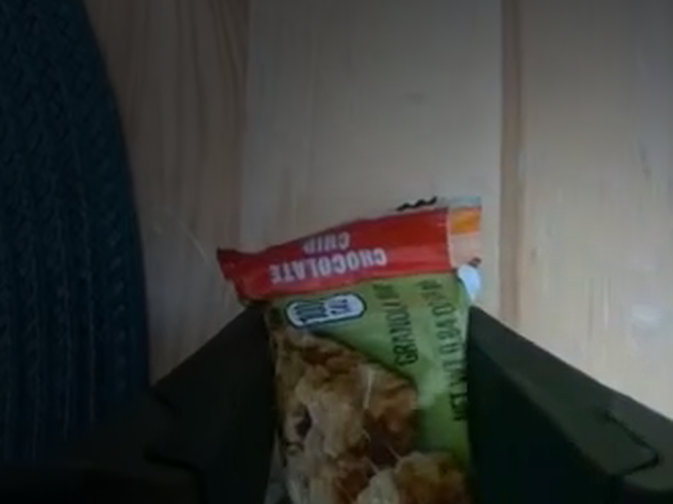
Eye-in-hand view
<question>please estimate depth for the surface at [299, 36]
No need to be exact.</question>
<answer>approx. 0.11 metres</answer>
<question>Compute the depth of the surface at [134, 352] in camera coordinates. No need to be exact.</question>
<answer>approx. 0.11 metres</answer>
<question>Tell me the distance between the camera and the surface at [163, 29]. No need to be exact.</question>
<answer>approx. 0.11 metres</answer>
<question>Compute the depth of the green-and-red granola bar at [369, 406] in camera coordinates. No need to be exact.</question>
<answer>approx. 0.09 metres</answer>
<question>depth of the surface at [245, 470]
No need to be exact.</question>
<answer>approx. 0.08 metres</answer>
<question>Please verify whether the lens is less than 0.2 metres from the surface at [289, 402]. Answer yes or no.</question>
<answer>yes</answer>
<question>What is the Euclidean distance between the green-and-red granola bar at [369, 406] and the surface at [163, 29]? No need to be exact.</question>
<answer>approx. 0.07 metres</answer>
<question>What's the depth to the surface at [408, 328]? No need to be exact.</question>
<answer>approx. 0.10 metres</answer>
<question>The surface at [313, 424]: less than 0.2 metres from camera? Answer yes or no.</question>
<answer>yes</answer>
